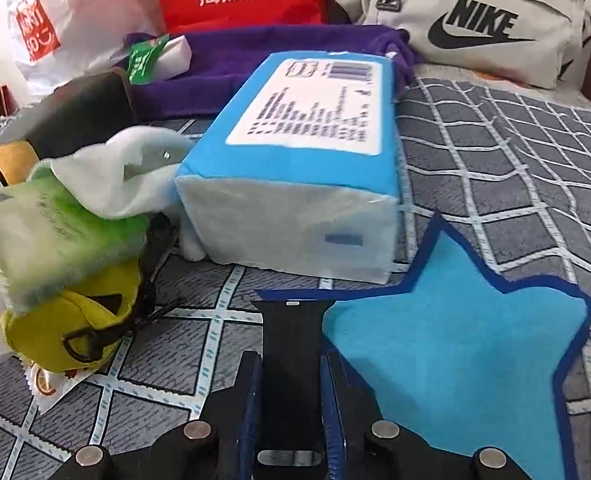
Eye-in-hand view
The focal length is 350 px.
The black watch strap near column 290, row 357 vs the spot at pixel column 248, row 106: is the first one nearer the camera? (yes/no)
Yes
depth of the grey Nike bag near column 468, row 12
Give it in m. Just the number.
0.326
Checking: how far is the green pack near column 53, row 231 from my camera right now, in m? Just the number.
0.122
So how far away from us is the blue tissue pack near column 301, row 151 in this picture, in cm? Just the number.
13.6
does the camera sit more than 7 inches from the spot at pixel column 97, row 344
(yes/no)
No
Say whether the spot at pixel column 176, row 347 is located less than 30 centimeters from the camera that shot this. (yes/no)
Yes
